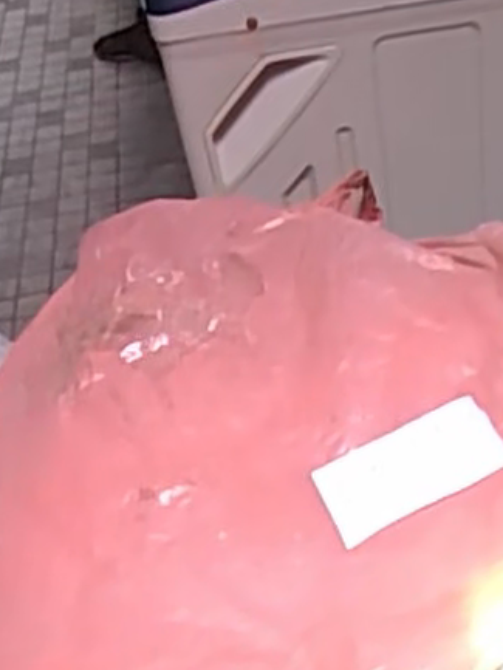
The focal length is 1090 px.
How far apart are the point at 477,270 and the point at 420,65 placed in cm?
29.4

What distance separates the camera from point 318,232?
0.774 meters

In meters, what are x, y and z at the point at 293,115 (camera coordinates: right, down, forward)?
(0.038, -0.196, 0.974)

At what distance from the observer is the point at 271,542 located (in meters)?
0.609

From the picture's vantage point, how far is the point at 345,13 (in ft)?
2.952

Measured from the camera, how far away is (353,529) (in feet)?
1.986

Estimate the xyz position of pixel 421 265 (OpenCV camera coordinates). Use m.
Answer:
(0.116, -0.047, 0.734)

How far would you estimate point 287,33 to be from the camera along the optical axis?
91.2 cm

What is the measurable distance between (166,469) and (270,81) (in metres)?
0.426

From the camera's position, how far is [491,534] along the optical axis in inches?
22.27

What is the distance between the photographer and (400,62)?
0.941 metres

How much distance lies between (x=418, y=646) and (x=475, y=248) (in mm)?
299

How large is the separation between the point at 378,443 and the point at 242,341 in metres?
0.136

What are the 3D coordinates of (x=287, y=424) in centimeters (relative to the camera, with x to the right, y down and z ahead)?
(2.2, 5.5, 66.5)

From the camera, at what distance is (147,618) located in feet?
1.891

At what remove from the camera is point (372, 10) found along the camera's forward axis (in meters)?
0.898

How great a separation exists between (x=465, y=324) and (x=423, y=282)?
4.6cm

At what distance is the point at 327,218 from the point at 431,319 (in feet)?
0.425
